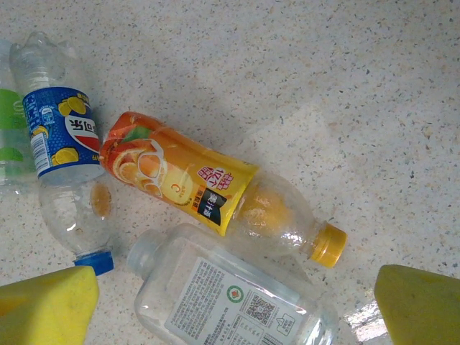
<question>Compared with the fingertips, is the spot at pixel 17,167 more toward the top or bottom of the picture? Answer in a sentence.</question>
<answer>The spot at pixel 17,167 is closer to the top edge than the fingertips.</answer>
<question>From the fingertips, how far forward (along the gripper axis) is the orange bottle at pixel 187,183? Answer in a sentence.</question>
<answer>Moving straight along its axis, the tool tip reaches the level of the orange bottle at pixel 187,183 after 118 millimeters.</answer>
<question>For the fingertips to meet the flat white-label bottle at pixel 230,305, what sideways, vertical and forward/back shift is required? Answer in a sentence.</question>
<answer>My fingers reach the flat white-label bottle at pixel 230,305 once I move 2 millimeters to the left, 100 millimeters down and 71 millimeters forward.</answer>
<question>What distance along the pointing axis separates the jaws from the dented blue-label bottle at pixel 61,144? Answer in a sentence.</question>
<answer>The approach depth from the fingertips to the dented blue-label bottle at pixel 61,144 is about 159 millimeters.</answer>
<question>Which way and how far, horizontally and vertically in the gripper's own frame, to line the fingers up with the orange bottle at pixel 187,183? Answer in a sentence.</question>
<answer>In the tool frame, pointing the fingers straight at the orange bottle at pixel 187,183 calls for a shift of 35 millimeters to the left and 26 millimeters down.</answer>
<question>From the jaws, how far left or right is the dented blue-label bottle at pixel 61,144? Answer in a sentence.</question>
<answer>In the left-right direction, the dented blue-label bottle at pixel 61,144 is displaced from the claw by 149 millimeters to the left.</answer>
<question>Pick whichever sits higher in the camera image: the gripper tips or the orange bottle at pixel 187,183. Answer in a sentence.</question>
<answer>The orange bottle at pixel 187,183 is higher in the camera image.</answer>
